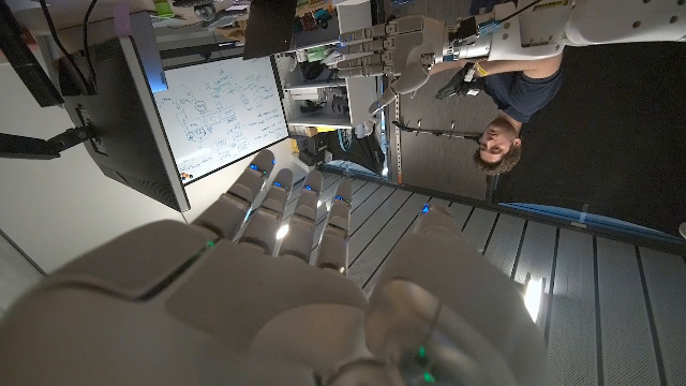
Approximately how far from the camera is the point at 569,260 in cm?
165.8

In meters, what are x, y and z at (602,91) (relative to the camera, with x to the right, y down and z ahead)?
(1.618, -0.606, 1.455)

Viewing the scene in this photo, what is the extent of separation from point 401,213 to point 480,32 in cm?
202.6

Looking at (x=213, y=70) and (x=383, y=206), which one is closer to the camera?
(x=213, y=70)

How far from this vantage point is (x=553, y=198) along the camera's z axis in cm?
185.7

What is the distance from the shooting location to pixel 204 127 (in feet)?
6.444

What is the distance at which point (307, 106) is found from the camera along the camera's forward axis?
100.75 inches

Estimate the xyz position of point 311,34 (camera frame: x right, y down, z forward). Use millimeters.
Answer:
(-237, -1328, 2084)

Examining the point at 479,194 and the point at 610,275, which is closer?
the point at 610,275

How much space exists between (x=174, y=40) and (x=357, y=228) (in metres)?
1.985

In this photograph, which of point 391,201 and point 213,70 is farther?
point 391,201

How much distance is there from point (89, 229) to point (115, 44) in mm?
2008

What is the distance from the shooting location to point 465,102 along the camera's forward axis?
1.836 meters

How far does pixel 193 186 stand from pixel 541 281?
2.718 meters

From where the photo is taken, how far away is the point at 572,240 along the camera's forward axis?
177.5 centimetres

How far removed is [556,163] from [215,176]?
2792mm

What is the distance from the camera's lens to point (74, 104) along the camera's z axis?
0.705m

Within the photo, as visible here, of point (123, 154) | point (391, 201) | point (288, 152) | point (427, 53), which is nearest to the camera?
point (427, 53)

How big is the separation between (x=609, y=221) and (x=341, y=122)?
212.9cm

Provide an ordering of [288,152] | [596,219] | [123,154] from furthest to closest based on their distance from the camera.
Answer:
[288,152], [596,219], [123,154]

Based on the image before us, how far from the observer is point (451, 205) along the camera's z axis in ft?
7.670

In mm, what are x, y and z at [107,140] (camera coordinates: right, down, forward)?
(-660, -153, 680)

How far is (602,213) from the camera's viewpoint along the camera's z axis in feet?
5.625
